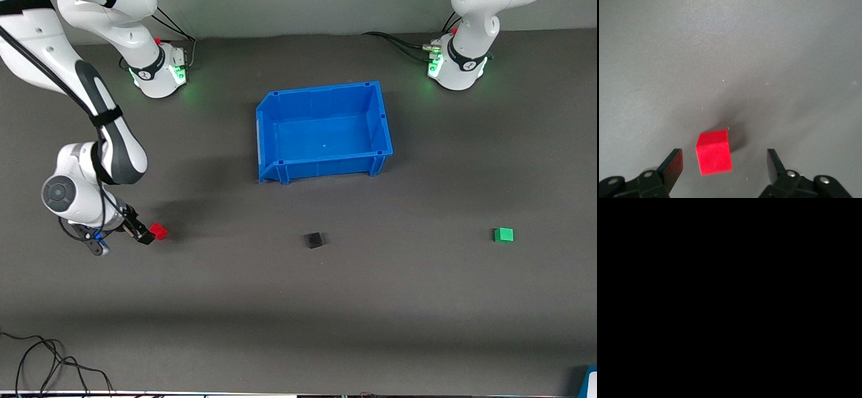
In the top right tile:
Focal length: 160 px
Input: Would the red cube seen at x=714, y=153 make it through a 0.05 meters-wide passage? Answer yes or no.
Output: yes
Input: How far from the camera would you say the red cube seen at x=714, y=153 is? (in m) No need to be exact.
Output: 0.16 meters
